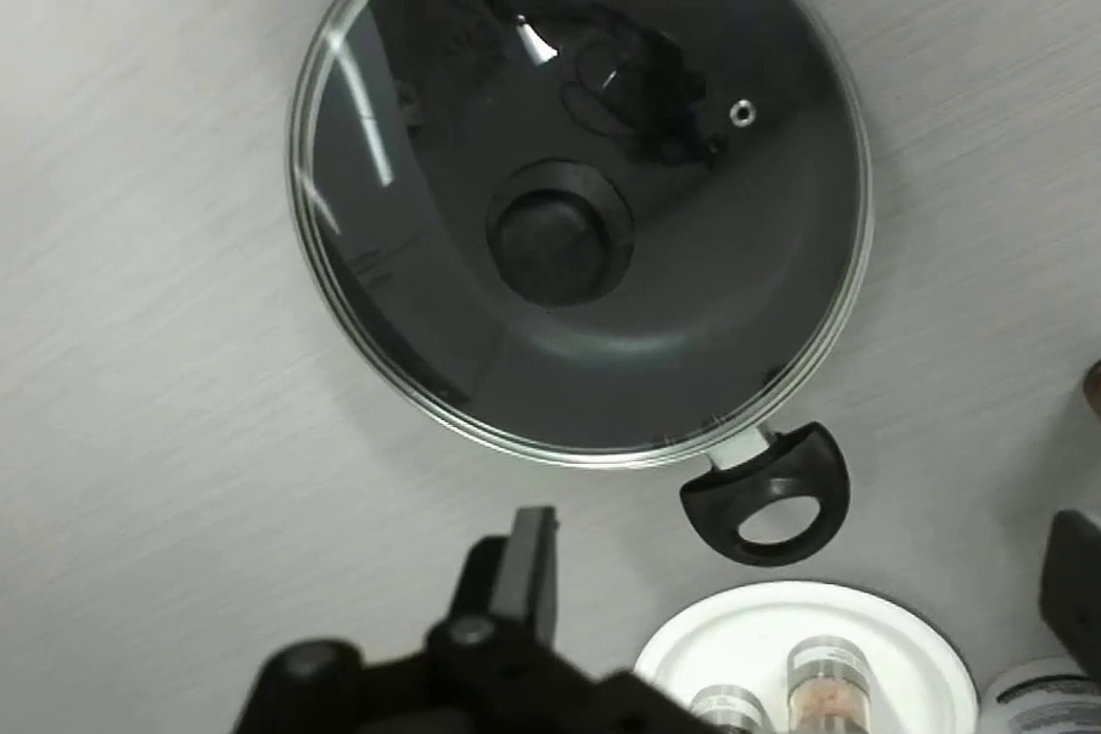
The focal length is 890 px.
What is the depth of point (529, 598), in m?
0.127
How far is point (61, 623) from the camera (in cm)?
69.8
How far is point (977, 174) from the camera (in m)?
0.448
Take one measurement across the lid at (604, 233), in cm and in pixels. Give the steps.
Actual size ≈ 24.6 cm
Edges: (301, 233), (869, 233)
Size in the image = 869 − 301 = 568 px
